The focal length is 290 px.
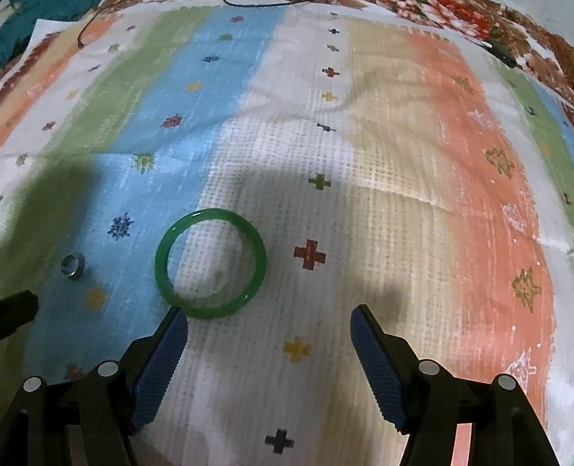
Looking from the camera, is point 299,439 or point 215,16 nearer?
point 299,439

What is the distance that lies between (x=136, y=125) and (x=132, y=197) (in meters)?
0.09

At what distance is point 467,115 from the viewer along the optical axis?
0.27m

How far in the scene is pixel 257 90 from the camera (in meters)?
0.26

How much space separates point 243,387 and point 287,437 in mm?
40

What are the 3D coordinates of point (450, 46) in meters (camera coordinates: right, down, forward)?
(0.285, -0.323, 0.360)

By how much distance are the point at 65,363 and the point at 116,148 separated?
0.626 feet

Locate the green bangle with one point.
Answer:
[210, 263]

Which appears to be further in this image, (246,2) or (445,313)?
(246,2)

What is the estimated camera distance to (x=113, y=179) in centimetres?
20.9

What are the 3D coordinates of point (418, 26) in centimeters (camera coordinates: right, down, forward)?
(24.4, -37.8, 38.5)

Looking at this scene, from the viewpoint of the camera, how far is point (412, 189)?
210 mm

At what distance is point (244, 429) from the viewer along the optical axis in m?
0.14

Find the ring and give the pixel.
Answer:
(72, 266)

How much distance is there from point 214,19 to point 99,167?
31.6 centimetres

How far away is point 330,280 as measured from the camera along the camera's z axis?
0.18m

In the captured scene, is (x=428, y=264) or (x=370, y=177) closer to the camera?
(x=428, y=264)

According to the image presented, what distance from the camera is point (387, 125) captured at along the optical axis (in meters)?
0.24

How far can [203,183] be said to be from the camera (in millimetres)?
207
